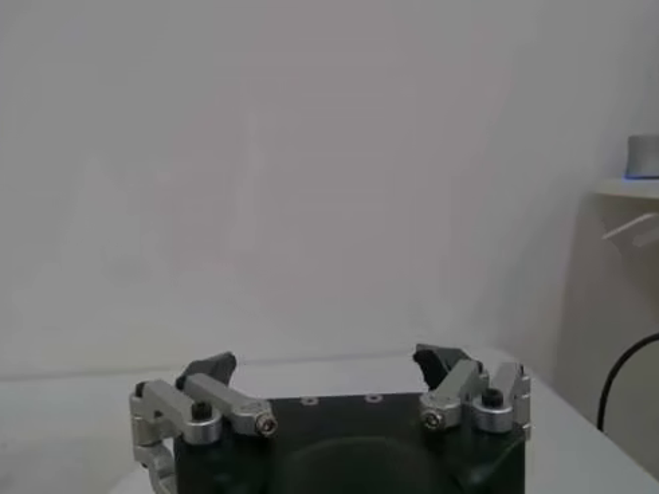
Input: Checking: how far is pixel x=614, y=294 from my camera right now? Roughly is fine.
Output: 60 cm
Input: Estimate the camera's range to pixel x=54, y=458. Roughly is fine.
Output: 40 cm
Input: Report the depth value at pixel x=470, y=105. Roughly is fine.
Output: 55 cm
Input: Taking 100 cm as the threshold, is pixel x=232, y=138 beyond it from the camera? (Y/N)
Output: N
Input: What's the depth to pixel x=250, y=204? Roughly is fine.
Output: 55 cm
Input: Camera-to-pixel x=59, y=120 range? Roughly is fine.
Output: 51 cm
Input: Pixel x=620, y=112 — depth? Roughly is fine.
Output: 56 cm
